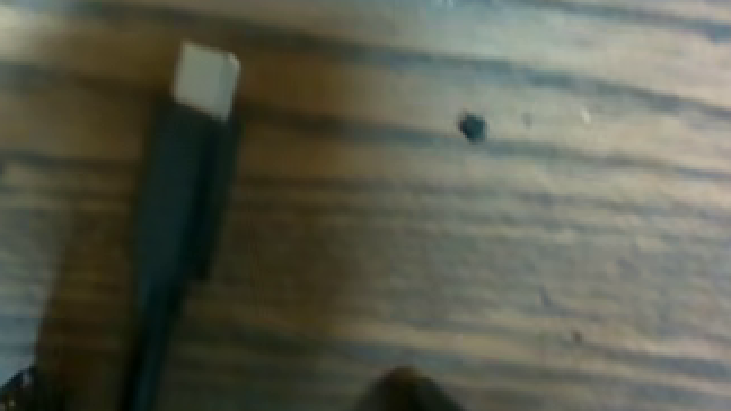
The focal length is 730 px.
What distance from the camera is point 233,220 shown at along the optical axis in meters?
0.093

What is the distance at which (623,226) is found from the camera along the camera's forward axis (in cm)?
10.1

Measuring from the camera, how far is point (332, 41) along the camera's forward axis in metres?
0.090

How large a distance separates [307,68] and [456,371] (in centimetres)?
4.5

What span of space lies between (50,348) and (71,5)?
0.045 m

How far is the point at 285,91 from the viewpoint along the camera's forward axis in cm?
9.1

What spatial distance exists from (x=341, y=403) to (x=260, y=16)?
0.170ft

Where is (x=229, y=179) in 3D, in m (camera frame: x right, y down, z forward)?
(-0.017, -0.003, 0.092)

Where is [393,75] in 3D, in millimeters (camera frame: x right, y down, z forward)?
(3, -16, 92)

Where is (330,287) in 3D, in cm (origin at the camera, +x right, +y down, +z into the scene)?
(-0.5, 1.1, 9.7)

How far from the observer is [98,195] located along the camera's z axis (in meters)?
0.090

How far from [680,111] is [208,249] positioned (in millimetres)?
62

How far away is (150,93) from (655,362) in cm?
7.5

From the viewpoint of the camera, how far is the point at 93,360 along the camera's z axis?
0.311 ft

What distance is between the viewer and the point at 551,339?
0.103 metres

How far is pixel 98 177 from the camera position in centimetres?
8.9

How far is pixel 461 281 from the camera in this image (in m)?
0.099
